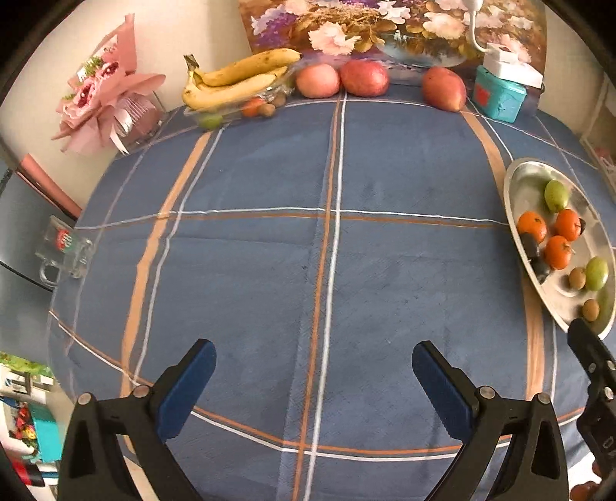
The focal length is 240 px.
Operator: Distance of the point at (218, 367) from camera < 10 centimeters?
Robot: no
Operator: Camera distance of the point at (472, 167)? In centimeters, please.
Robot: I'd say 21.5 centimeters.
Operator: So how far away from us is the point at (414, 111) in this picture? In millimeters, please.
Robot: That's 269 millimeters.
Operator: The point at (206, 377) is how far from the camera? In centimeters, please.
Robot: Roughly 8.9 centimeters.
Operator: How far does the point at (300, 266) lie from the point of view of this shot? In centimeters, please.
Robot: Somewhere near 21.1 centimeters.
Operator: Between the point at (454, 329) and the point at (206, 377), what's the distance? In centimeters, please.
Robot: 18.1 centimeters or so.
